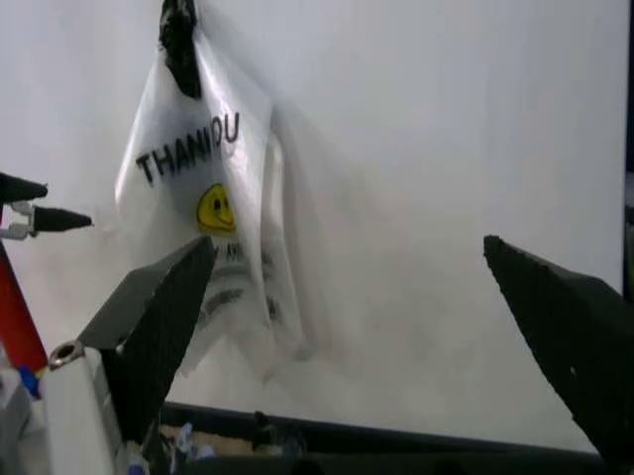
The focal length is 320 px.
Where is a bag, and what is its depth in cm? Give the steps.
Pixel: (201, 170)
Opposite edges: (115, 199), (282, 180)
Apparent size = √((282 − 115)² + (199 − 180)²) = 168 px
Physical size ≈ 24.6 cm
Distance from the camera = focal length × physical size / apparent size = 320 × 24.6 / 168 = 46.9 cm
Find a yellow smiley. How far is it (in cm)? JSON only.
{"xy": [214, 215], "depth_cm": 53.5}
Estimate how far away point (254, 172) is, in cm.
40.1
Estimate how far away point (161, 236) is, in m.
0.484
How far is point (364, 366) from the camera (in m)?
0.518
